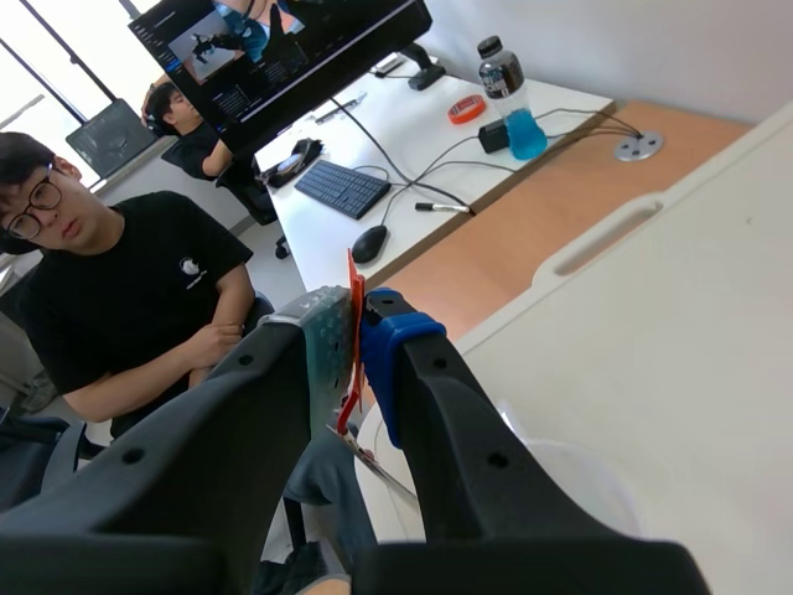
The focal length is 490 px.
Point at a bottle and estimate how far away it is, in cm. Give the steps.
Pixel: (502, 77)
Opposite edges: (488, 37), (531, 158)
Size in the image = √((531 - 488)² + (158 - 37)²) = 128 px
Actual size ≈ 22.5 cm
Depth = focal length × actual size / size in the image = 490 × 22.5 / 128 = 86.1 cm
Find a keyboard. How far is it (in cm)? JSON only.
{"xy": [348, 191], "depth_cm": 117.1}
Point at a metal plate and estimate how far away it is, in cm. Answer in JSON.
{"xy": [632, 149], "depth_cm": 79.3}
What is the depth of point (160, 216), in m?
1.123
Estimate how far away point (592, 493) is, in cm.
19.7
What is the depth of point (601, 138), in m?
0.859
